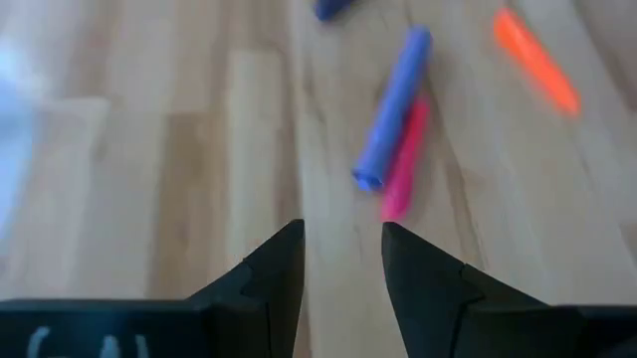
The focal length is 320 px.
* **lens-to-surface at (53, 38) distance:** 24.3 cm.
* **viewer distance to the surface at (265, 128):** 21.2 cm.
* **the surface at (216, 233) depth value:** 18.6 cm.
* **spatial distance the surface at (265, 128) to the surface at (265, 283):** 16.1 cm.
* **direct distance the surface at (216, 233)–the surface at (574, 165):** 22.4 cm.
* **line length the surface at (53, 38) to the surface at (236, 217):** 20.9 cm.
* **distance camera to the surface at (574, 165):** 20.0 cm.
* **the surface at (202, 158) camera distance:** 20.4 cm.
